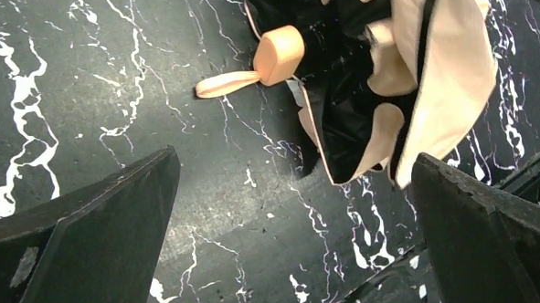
the short tan handle distance along gripper axis: 114 mm
the short tan handle side relative to gripper (left/right): Left
